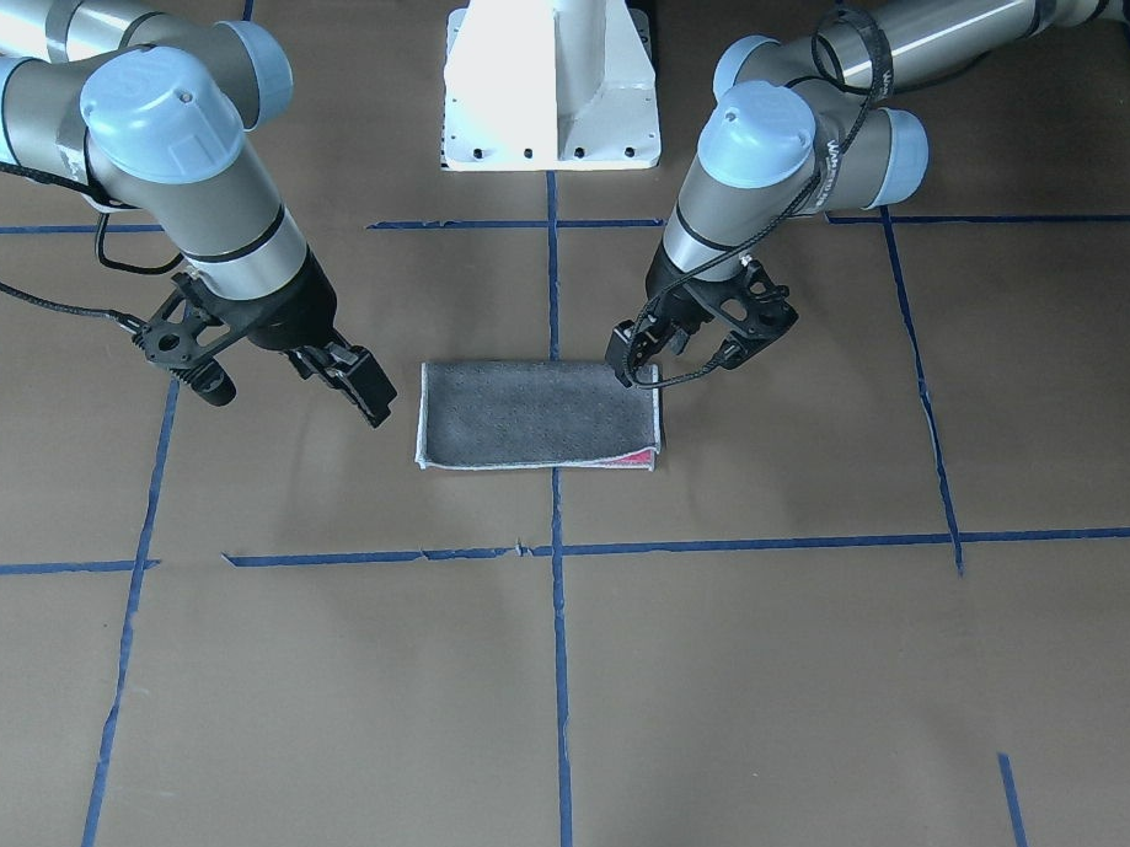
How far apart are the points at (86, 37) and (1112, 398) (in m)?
1.015
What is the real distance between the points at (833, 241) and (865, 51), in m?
0.284
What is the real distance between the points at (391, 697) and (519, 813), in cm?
15.5
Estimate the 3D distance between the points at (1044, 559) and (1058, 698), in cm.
13.7
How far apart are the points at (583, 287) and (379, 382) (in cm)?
35.2
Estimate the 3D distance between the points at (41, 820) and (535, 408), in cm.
56.4
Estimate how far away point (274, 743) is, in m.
0.751
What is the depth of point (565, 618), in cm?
80.8
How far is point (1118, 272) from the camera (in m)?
1.011
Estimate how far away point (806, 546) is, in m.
0.849
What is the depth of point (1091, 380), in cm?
94.0
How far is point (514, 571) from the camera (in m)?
0.822
